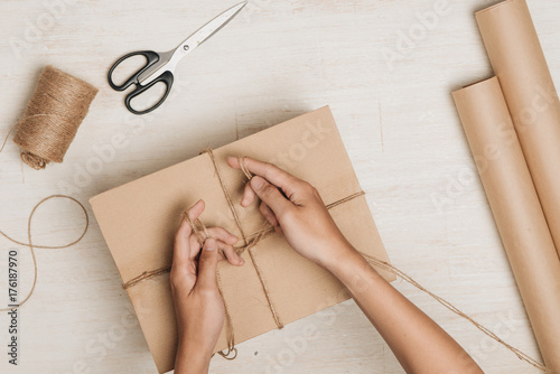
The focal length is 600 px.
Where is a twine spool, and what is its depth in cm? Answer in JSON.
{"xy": [53, 118], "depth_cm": 67.5}
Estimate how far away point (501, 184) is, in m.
0.72
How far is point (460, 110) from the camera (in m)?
0.74
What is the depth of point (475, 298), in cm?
76.3
